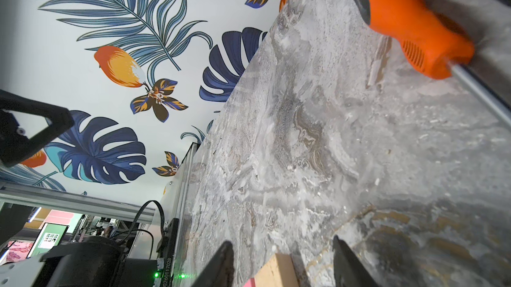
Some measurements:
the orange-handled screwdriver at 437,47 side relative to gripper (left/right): Right.
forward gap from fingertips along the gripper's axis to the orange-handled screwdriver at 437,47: 38 mm.
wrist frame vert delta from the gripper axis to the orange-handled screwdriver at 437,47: Up by 80 mm.
